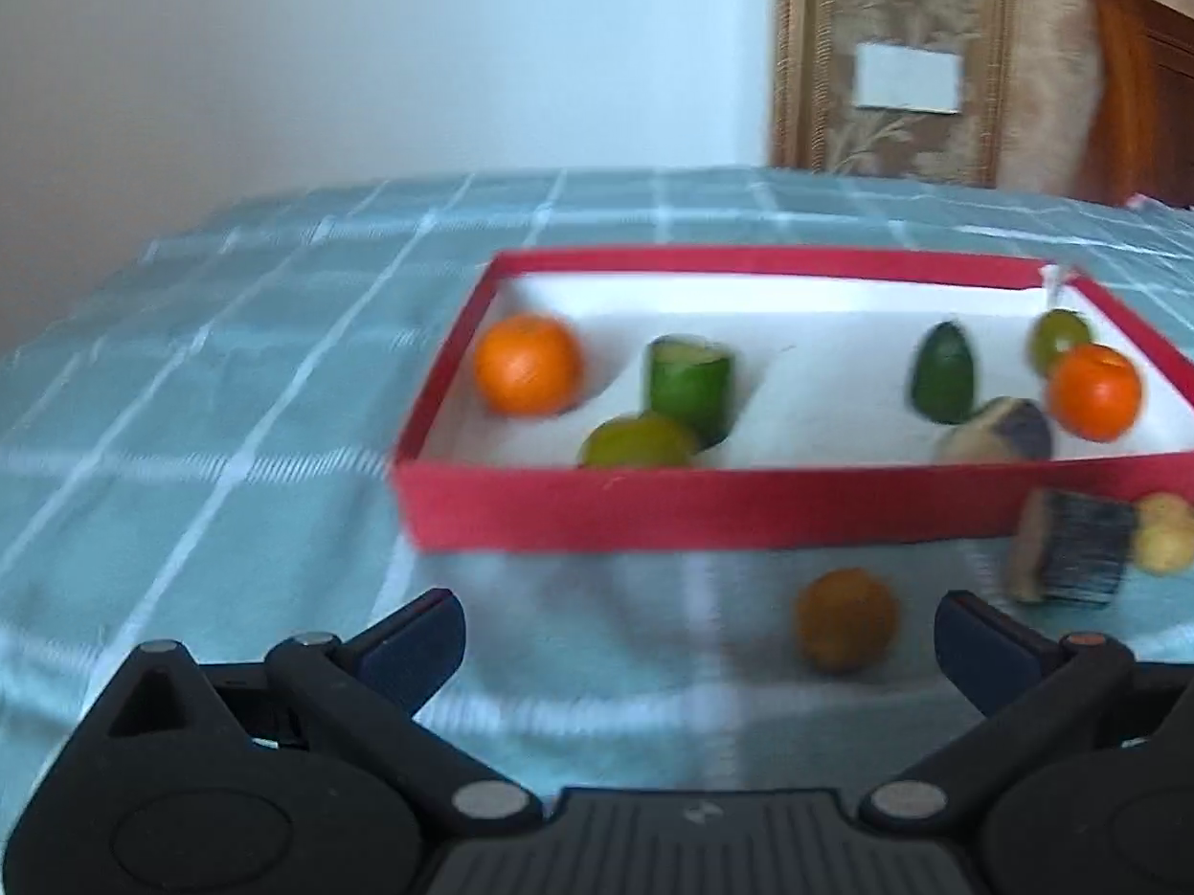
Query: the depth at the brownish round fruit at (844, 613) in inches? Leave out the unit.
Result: 6.7
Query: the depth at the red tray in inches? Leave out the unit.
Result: 7.5
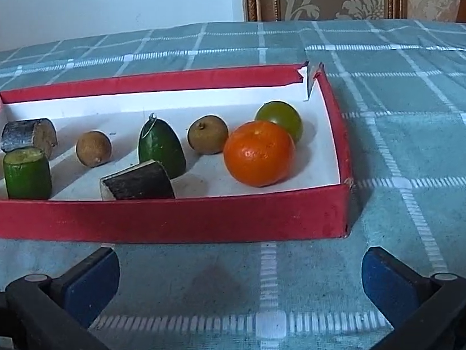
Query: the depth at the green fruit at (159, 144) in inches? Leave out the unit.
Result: 10.8
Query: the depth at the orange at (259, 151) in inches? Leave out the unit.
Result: 10.0
